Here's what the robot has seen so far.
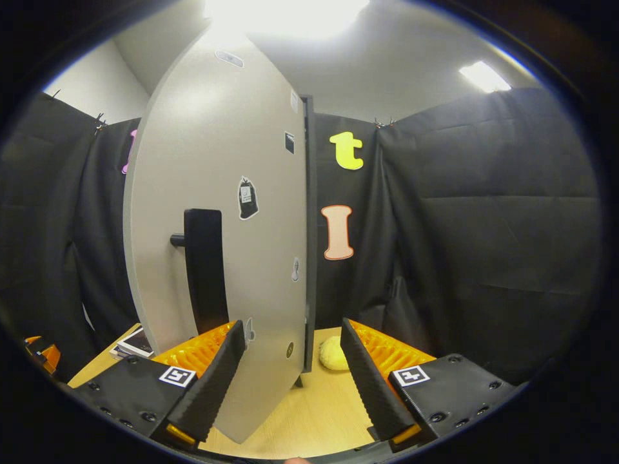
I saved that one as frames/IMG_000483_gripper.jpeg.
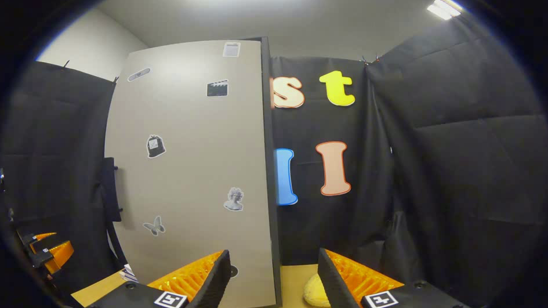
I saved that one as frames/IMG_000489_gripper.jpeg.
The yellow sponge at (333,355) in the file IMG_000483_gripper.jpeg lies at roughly 54.1 cm from the camera.
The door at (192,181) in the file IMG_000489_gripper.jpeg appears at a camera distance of 34.2 cm.
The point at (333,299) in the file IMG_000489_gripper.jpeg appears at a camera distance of 7.8 cm.
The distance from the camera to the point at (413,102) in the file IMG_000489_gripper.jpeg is 62.8 cm.
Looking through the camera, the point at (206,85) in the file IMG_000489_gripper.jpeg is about 36.5 cm away.
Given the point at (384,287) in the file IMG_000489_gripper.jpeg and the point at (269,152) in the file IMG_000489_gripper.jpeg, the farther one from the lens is the point at (269,152) in the file IMG_000489_gripper.jpeg.
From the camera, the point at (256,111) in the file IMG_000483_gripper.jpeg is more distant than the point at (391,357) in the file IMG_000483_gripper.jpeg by 14.3 cm.
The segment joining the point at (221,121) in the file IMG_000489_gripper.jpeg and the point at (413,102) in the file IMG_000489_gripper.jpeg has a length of 79.9 cm.
